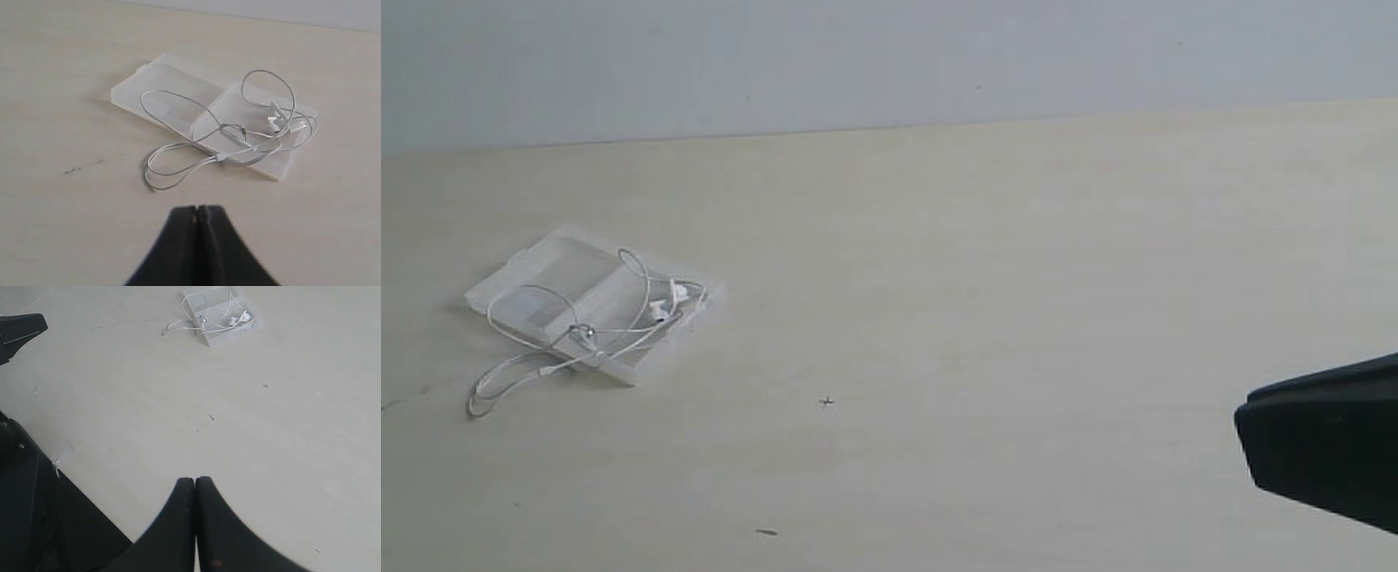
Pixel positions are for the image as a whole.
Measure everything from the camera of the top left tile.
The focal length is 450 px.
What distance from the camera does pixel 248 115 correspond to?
1.558ft

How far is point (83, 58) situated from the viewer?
51.1cm

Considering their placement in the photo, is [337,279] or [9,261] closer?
[9,261]

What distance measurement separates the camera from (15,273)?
0.969ft

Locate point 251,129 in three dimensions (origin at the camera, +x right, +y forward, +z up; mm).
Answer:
(61, 455, 13)

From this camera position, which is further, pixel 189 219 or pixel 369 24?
pixel 369 24

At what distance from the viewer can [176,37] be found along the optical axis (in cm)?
59.0

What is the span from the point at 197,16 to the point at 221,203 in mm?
369

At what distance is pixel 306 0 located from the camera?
0.667 m

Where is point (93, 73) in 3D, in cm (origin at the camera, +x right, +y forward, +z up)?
(-10.6, 49.1, 7.5)

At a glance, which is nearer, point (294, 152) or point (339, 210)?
point (339, 210)

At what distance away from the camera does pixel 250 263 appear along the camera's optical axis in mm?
88

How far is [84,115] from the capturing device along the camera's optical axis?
43.1 cm

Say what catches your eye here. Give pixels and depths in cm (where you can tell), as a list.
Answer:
- clear case [161,85]
- earbuds [277,123]: 46.9 cm

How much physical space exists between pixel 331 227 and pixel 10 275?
239 millimetres

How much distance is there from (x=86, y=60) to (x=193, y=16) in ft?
0.693

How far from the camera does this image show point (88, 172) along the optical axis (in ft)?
1.227

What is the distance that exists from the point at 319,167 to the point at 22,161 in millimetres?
263
